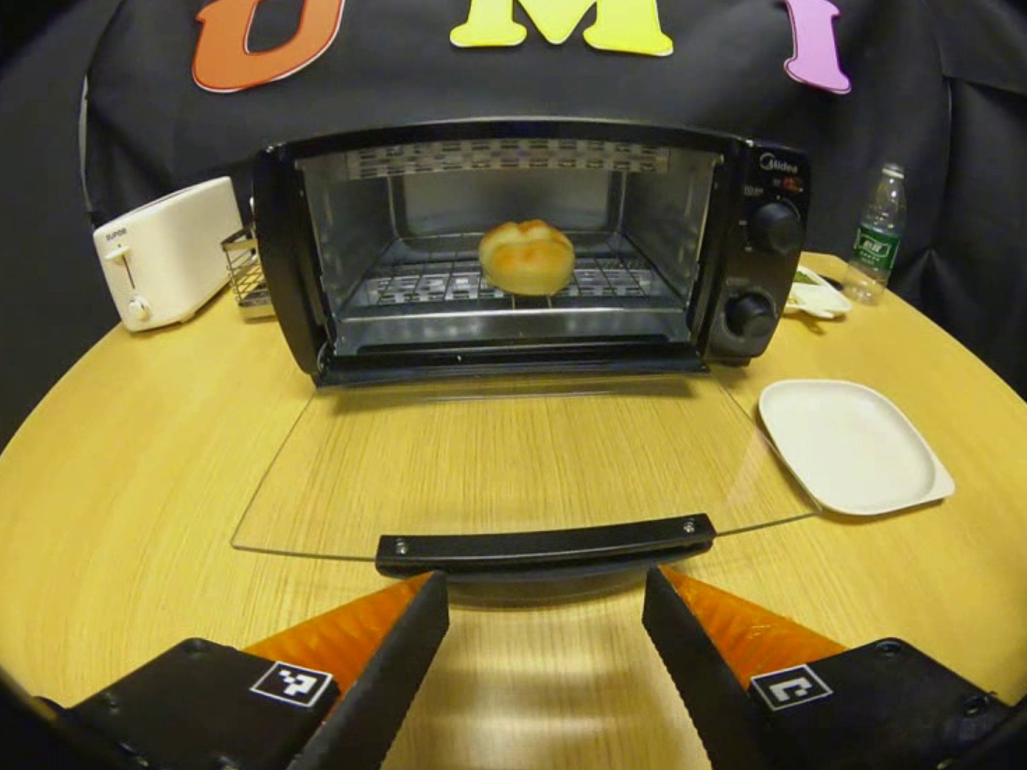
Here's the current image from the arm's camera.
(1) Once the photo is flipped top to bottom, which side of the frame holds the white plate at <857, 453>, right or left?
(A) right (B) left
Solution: A
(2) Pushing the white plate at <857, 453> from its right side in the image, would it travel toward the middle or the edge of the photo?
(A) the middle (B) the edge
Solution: A
